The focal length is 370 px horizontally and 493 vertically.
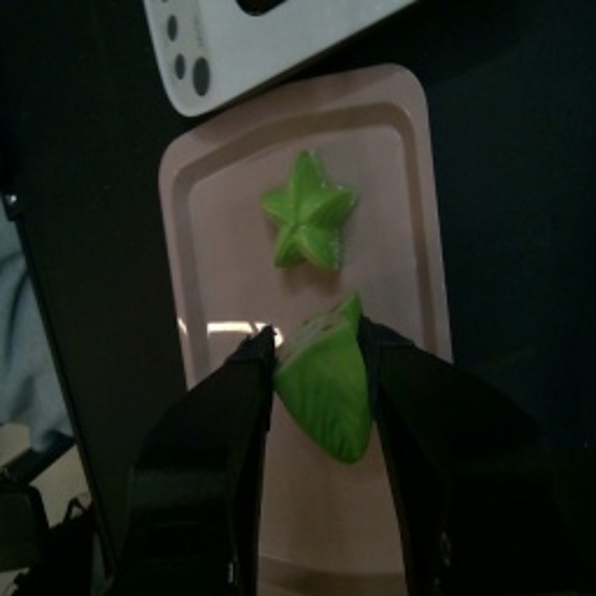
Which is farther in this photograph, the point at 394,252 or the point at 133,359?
the point at 133,359

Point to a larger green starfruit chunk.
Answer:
(331, 382)

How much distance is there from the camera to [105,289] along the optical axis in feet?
0.68

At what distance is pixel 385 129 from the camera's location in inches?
5.65

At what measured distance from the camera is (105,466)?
0.22 meters

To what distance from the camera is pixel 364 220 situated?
15.0 centimetres

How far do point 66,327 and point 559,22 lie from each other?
26.3cm

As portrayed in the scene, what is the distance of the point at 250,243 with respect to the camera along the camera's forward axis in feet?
0.56

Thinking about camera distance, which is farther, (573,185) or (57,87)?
(57,87)

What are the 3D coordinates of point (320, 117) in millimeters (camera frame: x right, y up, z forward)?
(9, 56, 149)

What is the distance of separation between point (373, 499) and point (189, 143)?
147mm

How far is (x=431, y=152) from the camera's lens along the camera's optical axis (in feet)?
0.46

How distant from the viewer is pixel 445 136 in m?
0.14

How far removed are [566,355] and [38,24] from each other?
28.6 cm

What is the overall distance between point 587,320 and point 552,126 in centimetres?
5.3

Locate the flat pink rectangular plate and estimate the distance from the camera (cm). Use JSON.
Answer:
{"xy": [222, 257], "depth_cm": 17.6}

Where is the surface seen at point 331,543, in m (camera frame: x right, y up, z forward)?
(0.016, -0.086, 0.171)

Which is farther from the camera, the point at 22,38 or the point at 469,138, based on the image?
the point at 22,38

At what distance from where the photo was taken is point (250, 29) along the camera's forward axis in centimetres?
13.9
